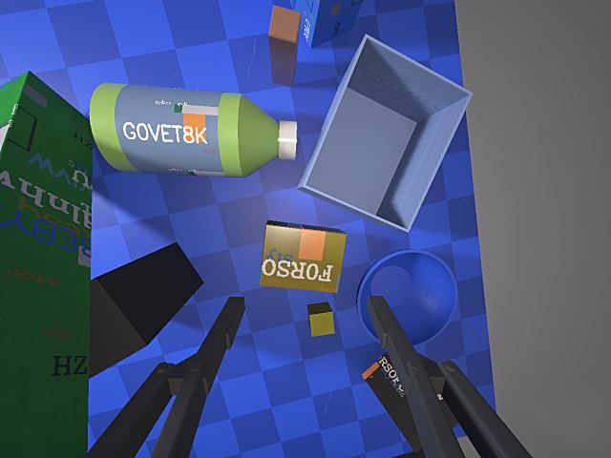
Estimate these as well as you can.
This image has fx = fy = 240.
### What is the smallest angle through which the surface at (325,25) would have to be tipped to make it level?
90 degrees.

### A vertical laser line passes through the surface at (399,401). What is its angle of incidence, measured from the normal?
49 degrees.

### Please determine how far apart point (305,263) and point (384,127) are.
0.151m.

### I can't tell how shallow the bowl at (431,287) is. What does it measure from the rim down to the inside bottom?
0.035m.

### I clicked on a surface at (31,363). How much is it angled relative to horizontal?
90 degrees.

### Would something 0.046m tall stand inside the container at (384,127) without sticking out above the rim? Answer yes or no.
Yes.

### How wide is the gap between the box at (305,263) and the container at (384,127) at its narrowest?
0.020m.

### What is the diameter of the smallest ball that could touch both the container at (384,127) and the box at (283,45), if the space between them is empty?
0.039m.

